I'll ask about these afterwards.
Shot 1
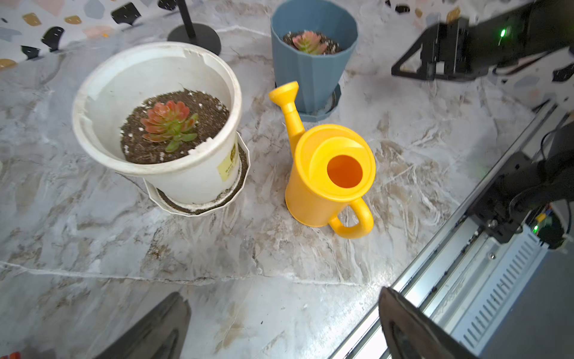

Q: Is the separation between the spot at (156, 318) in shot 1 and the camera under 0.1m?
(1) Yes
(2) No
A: (1)
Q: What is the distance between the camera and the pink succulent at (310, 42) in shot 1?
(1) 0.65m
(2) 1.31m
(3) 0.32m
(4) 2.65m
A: (3)
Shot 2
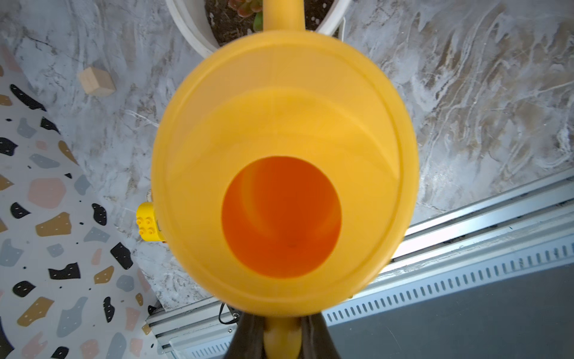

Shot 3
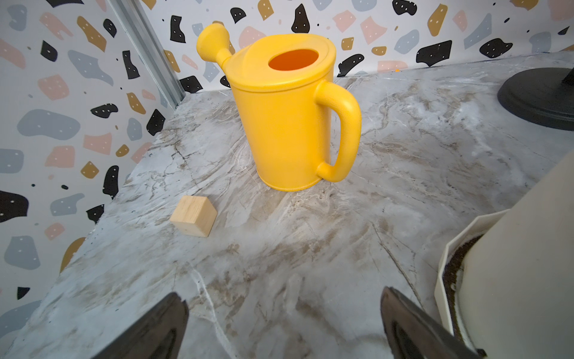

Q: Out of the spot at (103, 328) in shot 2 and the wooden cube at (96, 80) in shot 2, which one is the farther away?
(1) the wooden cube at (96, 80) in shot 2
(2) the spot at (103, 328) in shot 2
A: (2)
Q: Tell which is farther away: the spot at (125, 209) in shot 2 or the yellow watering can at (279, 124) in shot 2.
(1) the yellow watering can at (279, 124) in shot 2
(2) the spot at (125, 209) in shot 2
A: (2)
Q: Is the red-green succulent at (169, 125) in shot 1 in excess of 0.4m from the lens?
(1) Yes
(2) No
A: (2)
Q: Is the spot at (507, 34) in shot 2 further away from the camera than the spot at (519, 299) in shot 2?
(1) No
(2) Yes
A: (1)
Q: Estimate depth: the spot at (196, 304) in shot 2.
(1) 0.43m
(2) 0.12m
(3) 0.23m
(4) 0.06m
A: (1)
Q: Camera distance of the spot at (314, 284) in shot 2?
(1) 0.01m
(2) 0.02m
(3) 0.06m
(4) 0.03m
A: (3)
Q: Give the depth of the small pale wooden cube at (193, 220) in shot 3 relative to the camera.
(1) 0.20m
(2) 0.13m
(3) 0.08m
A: (1)
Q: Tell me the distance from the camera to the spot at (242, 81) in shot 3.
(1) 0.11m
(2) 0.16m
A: (2)
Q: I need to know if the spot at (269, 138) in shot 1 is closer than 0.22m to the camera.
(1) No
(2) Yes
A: (1)
